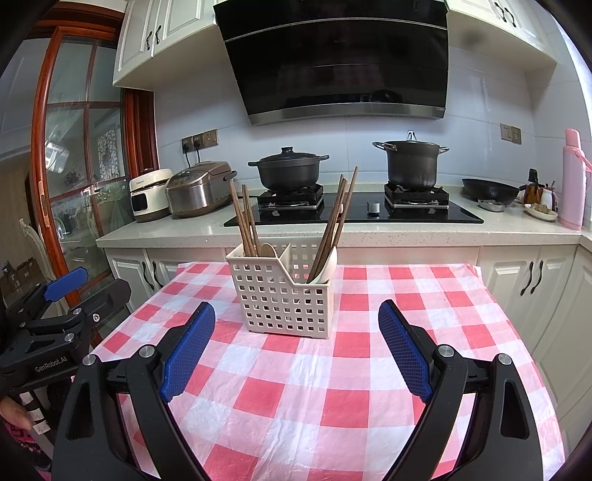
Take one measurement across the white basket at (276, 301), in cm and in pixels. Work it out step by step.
Physical size ≈ 15.8 cm
Edge pixels: (278, 239), (280, 333)
Size in pixels = √((280 - 278)² + (333 - 239)²) = 94 px
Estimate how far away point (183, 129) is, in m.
1.121
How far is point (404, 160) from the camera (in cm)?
66.0
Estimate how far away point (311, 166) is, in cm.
76.5
